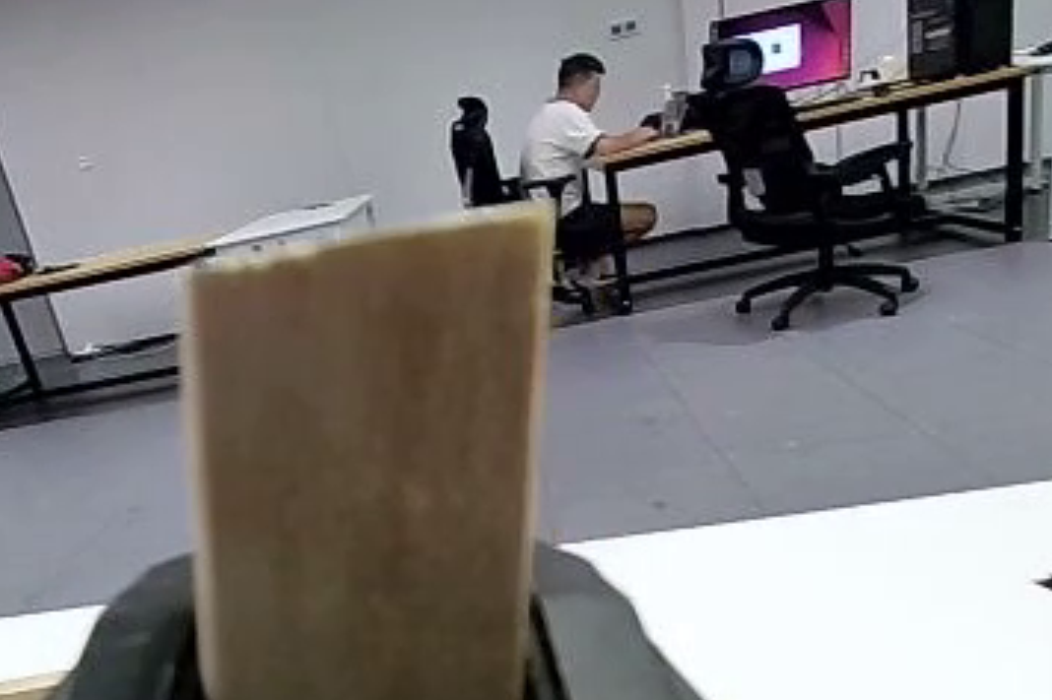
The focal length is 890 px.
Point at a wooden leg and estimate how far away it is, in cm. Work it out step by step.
Location: (361, 414)
Edges: (202, 652), (521, 652)
Apparent size = 521 - 202 = 319 px
Actual size ~ 2.4 cm
Depth = focal length * actual size / apparent size = 890 * 2.4 / 319 = 6.7 cm
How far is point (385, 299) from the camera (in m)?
0.062
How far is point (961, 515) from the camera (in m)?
0.429
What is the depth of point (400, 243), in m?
0.061
